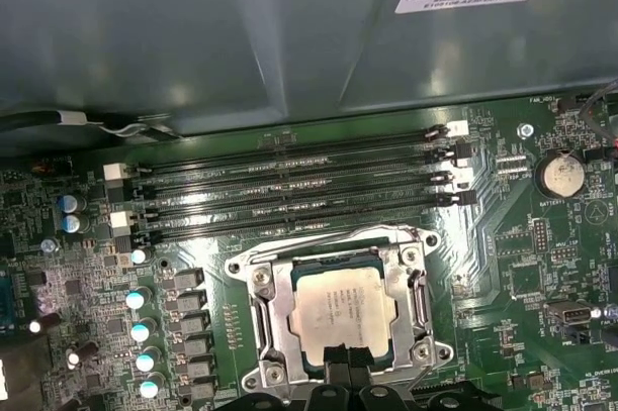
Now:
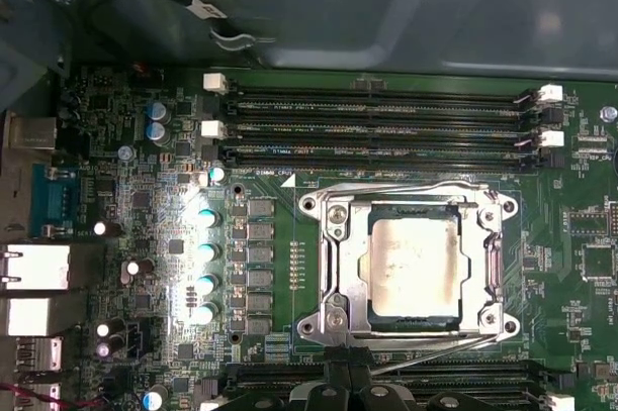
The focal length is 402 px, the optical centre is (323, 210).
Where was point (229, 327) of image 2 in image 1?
[178, 392]
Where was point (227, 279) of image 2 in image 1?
[168, 349]
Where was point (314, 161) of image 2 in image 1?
[233, 225]
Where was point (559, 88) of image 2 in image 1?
[464, 123]
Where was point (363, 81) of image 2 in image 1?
[271, 137]
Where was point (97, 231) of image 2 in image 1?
[33, 330]
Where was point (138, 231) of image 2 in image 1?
[76, 317]
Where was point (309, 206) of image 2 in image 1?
[234, 270]
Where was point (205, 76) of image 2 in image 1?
[105, 168]
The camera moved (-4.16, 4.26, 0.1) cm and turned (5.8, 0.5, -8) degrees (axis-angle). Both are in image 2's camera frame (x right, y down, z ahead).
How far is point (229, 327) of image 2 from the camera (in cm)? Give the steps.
Same point in image 1: (178, 392)
Lens distortion: small
Corrected for the turn = (178, 392) rotated by (-5.8, -0.5, 8) degrees = (138, 420)
Parallax in y = 420 − 327 = 93 px
Pixels from centre = 420 − 210 = 210 px
Depth = (focal length × move down − pixels from centre × move ahead) ÷ parallax = (402 × 4.26 − 210 × 0.1) ÷ 93 = (1712.52 − 21) ÷ 93 = 1691.52 ÷ 93 = 18.2 cm
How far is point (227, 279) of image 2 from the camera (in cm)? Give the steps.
Same point in image 1: (168, 349)
Lens distortion: small
Corrected for the turn = (168, 349) rotated by (-5.8, -0.5, 8) degrees = (136, 372)
Parallax in y = 372 − 279 = 93 px
Pixels from centre = 372 − 210 = 162 px
Depth = (focal length × move down − pixels from centre × move ahead) ÷ parallax = (402 × 4.26 − 162 × 0.1) ÷ 93 = (1712.52 − 16.2) ÷ 93 = 1696.32 ÷ 93 = 18.2 cm
